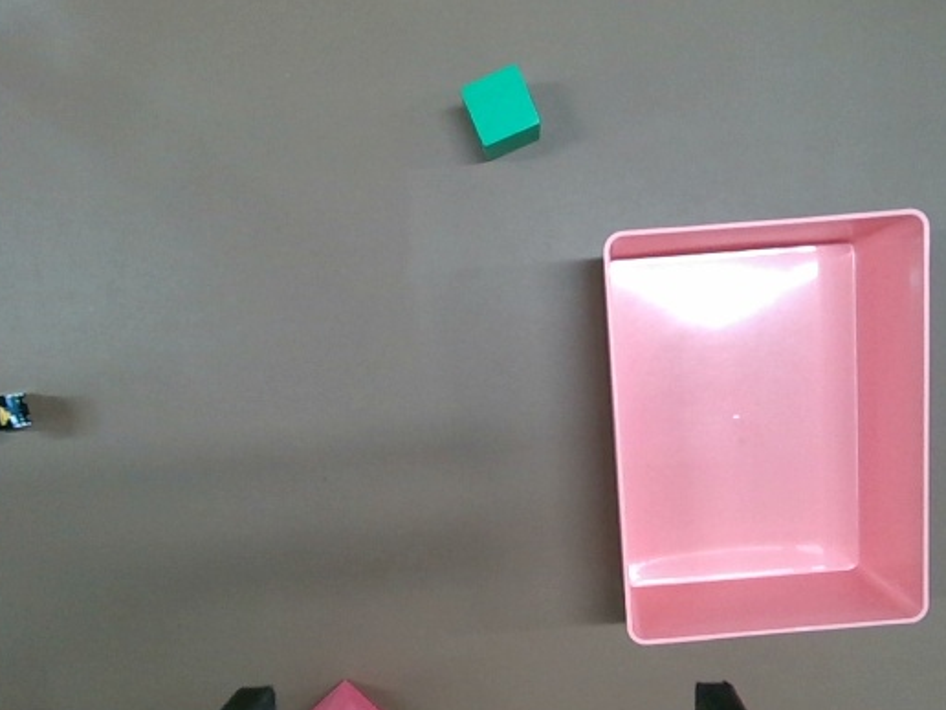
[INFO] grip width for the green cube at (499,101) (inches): 2.0
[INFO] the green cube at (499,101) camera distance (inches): 21.7
